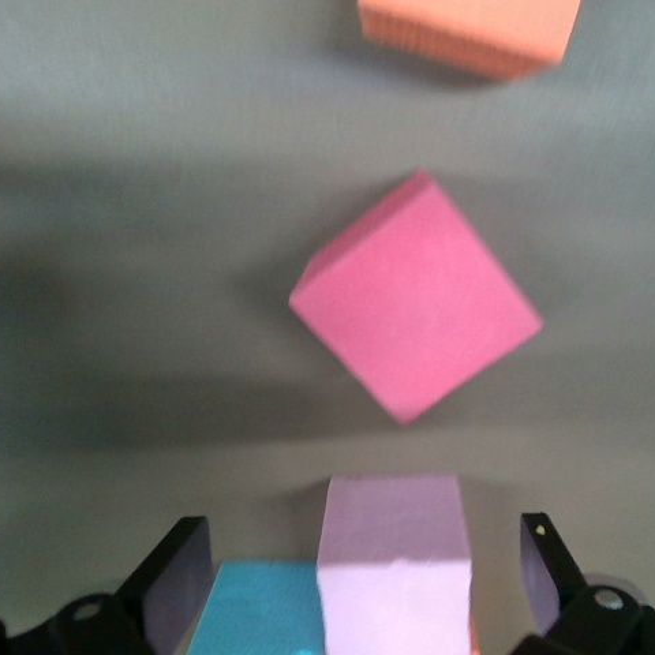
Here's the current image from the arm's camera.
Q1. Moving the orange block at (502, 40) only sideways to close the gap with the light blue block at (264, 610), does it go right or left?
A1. left

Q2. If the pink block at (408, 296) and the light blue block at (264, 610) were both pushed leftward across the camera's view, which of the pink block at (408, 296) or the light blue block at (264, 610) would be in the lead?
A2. the light blue block

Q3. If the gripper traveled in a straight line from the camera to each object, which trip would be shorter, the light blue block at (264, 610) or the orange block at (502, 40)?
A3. the orange block

